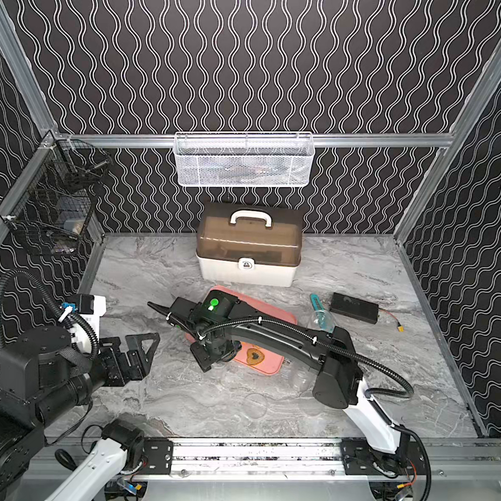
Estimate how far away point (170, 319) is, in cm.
63.6
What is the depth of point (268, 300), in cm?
103.8
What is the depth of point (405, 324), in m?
0.98
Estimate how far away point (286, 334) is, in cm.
53.3
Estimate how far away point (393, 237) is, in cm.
125.5
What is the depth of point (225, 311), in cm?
57.8
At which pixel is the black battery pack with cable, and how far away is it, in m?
(362, 310), 1.002 m
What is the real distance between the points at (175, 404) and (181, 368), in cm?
9.9
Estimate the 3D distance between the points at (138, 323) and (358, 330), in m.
0.68
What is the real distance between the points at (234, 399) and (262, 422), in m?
0.09
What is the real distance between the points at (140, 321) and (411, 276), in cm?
98.1
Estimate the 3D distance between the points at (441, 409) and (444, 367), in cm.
12.8
